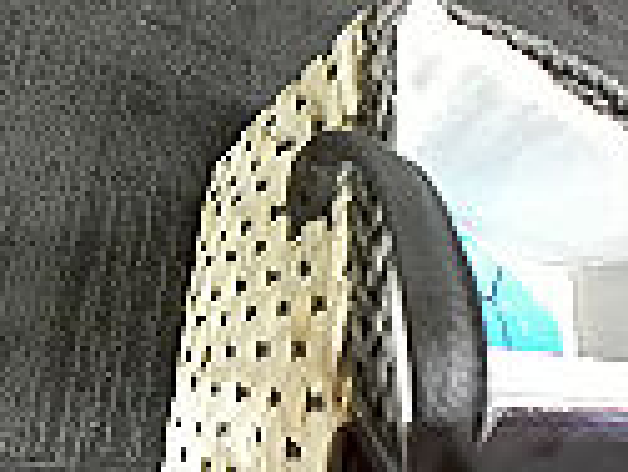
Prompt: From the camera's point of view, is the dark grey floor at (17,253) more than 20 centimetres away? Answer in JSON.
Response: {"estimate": true}

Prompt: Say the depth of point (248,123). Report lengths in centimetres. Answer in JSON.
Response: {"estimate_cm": 33.0}

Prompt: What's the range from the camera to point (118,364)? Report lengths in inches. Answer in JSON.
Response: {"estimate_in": 9.9}

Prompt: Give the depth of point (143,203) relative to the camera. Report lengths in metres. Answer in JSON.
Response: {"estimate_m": 0.278}

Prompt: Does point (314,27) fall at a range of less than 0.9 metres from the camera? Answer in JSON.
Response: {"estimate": true}

